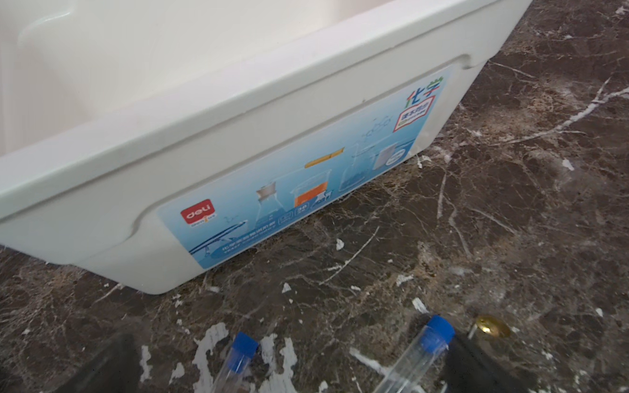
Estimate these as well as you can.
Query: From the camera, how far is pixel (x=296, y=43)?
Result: 10.2 cm
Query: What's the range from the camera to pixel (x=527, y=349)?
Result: 23.0 cm
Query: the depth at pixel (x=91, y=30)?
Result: 23.3 cm
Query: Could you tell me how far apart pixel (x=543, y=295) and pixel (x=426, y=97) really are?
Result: 16.1 cm
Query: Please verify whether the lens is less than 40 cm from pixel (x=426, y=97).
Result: Yes
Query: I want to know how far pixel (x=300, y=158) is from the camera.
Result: 17.1 cm
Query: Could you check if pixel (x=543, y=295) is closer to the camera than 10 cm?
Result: No
